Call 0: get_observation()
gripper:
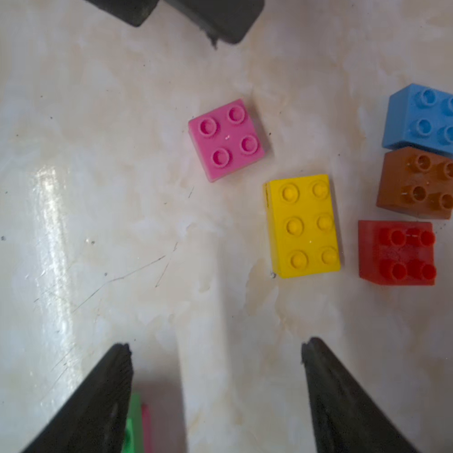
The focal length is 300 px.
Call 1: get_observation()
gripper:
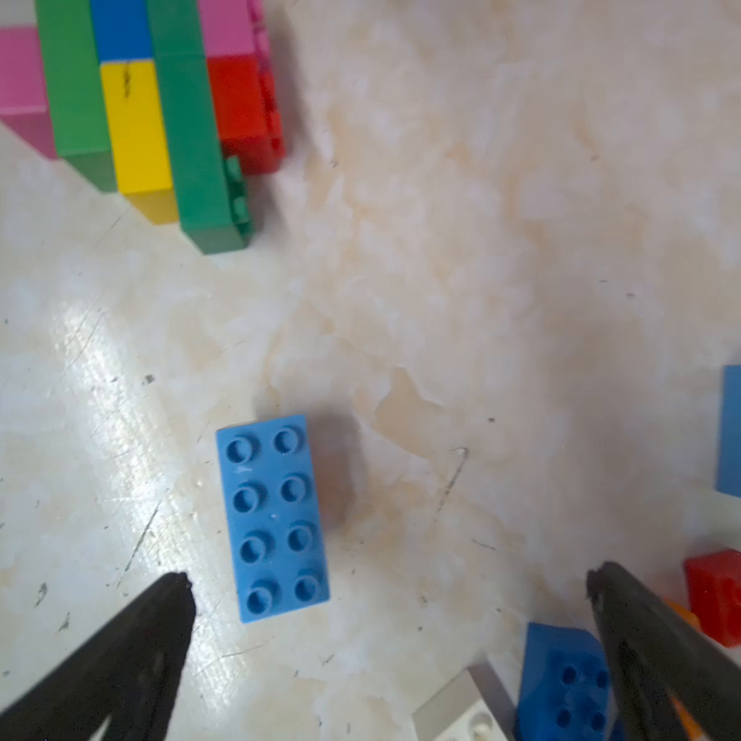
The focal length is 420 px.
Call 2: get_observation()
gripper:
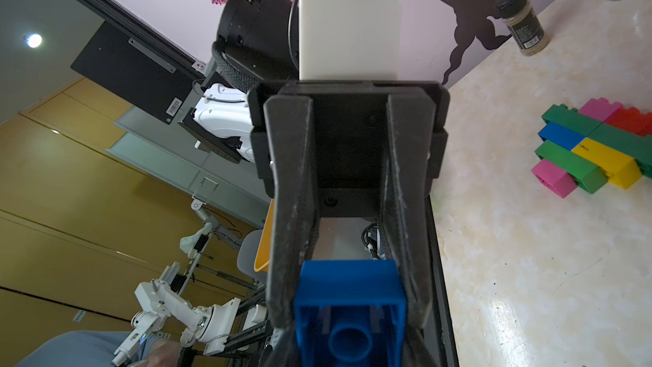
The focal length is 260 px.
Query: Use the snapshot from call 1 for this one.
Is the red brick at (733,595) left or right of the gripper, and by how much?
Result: Right: 15.9 centimetres
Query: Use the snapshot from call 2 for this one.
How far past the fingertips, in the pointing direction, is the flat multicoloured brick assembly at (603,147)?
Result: About 19.3 centimetres
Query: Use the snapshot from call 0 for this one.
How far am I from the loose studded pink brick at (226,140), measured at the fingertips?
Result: About 9.9 centimetres
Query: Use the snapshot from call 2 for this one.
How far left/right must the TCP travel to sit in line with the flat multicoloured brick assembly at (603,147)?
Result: Right: 25.6 centimetres
